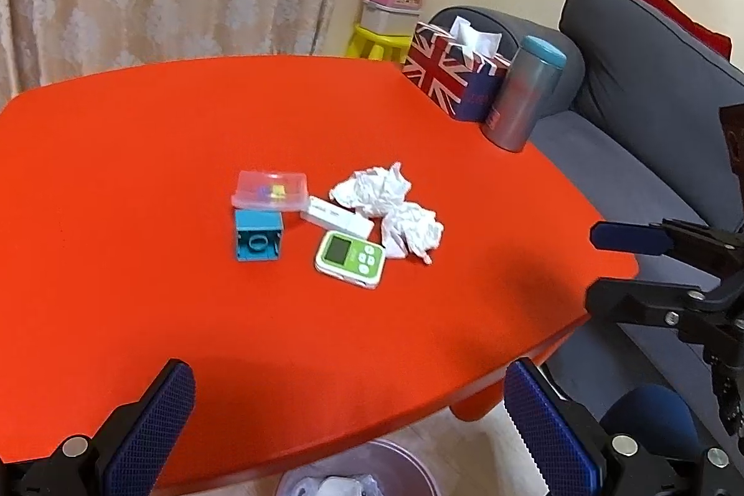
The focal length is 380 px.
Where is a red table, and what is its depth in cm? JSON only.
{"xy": [109, 274], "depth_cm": 22.6}
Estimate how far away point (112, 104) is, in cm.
36.3
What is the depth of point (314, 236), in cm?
29.2
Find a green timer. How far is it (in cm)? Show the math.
Position in the image: (351, 260)
Endpoints: (318, 247), (383, 269)
Size in pixels = √((383 - 318)² + (269 - 247)²) = 69 px
Physical size ≈ 4.9 cm
Depth = focal length · physical size / size in pixels = 380 · 4.9 / 69 = 27.0 cm
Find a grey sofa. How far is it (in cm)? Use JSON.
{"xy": [656, 100], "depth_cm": 71.1}
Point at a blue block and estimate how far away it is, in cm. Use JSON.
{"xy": [256, 243], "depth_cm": 25.9}
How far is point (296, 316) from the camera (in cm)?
24.2
